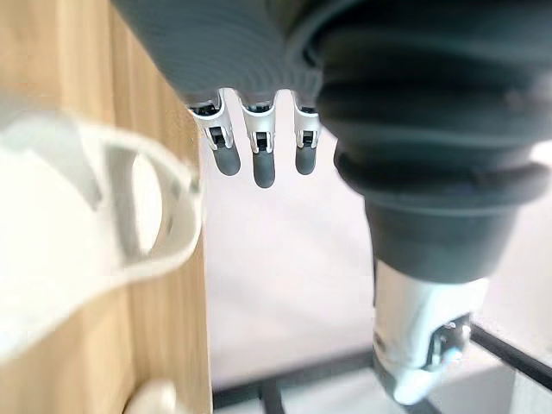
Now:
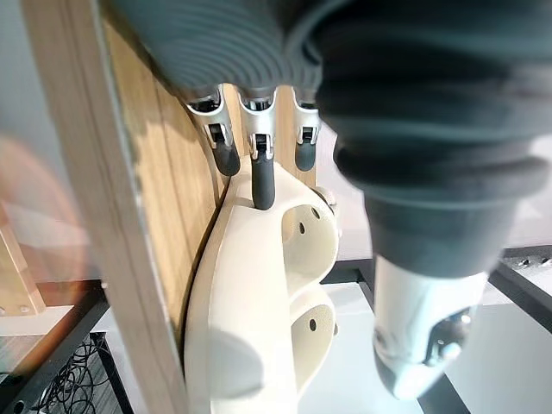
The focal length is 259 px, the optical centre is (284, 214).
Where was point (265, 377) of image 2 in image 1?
out of view
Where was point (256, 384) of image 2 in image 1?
out of view
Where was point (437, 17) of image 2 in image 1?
on the gripper
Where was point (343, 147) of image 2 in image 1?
on the gripper
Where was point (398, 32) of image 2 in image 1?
on the gripper
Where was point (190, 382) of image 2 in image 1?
out of view
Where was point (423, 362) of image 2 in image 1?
on the gripper
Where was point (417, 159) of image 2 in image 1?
on the gripper
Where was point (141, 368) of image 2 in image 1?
out of view
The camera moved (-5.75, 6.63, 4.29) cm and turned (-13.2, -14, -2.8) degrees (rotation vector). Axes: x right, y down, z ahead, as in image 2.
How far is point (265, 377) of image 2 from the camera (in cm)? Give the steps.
Match in image 1: out of view, so can't triangulate
Depth ≈ 7.4 cm
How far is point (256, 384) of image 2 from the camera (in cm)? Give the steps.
Match in image 1: out of view, so can't triangulate
Depth ≈ 7.2 cm
